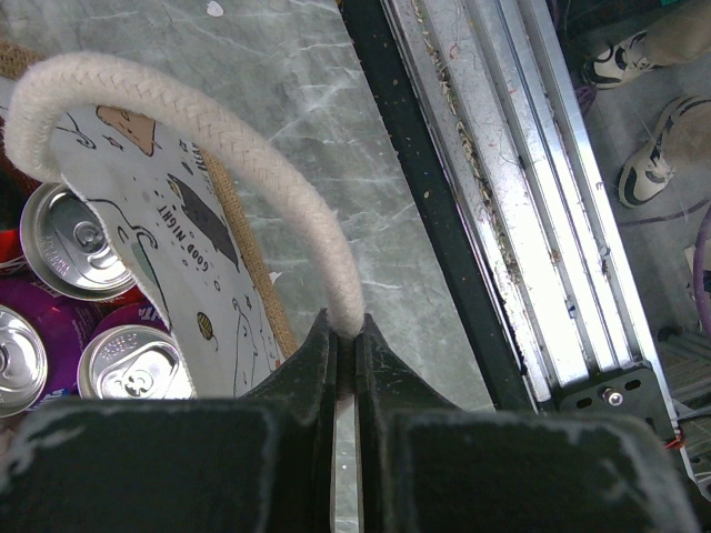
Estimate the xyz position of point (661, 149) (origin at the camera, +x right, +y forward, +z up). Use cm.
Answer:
(69.4, 97.2, 27.1)

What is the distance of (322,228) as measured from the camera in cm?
10.0

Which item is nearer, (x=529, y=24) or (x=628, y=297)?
(x=529, y=24)

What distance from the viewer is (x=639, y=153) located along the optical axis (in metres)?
1.013

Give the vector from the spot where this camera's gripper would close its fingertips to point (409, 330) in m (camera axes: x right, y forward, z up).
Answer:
(0.037, 0.153, -0.024)

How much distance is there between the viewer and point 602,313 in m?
0.298

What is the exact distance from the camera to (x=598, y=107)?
102.0cm

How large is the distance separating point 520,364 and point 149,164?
269 millimetres

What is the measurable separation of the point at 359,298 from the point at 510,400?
0.250 m

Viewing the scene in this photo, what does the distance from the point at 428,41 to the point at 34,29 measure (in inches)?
9.93

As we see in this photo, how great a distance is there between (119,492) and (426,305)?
0.907 ft

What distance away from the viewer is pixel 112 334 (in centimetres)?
18.7

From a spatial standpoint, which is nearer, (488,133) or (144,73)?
(144,73)

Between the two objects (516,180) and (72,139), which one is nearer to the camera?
(72,139)

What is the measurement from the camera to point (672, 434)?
0.302 m

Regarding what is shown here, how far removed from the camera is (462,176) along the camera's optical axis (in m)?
0.288

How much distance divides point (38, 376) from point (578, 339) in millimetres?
317

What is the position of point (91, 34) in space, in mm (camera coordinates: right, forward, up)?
(-169, 276, 151)

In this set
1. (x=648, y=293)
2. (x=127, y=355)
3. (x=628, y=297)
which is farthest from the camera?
(x=648, y=293)

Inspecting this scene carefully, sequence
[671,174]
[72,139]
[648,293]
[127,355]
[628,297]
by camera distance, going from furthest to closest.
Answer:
[648,293]
[671,174]
[628,297]
[127,355]
[72,139]

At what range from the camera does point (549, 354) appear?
30.3cm

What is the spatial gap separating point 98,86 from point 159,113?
15mm

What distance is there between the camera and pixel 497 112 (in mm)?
280

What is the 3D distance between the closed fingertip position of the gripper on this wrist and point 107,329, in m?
0.117

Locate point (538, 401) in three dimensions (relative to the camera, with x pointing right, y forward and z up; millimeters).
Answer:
(131, 309, -94)

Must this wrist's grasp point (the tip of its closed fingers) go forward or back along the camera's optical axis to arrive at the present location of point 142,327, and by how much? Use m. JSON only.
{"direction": "forward", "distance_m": 0.038}

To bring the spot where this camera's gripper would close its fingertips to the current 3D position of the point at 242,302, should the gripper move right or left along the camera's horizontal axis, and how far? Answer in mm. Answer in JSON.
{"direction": "left", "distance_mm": 61}
